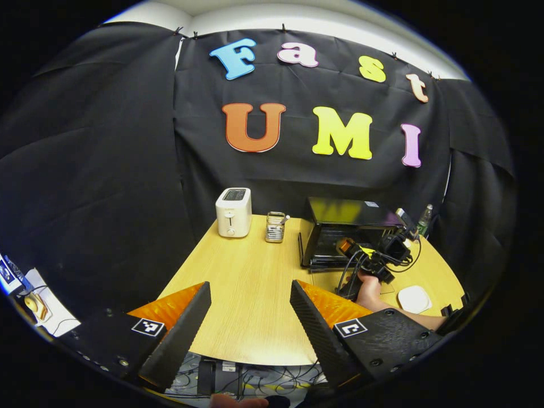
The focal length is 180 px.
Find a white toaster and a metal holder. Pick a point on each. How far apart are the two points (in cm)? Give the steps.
White toaster: pixel (235, 199), depth ~ 67.2 cm
Metal holder: pixel (277, 219), depth ~ 69.0 cm
Offset across the image ~ 18.2 cm
Depth offset = 69.0 - 67.2 = 1.8 cm
Distance = sqrt(offset across the image**2 + depth offset**2) = sqrt(18.2**2 + 1.8**2) = 18.3 cm
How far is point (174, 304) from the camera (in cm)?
9.9
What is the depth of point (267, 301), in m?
0.406
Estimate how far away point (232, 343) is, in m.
0.280
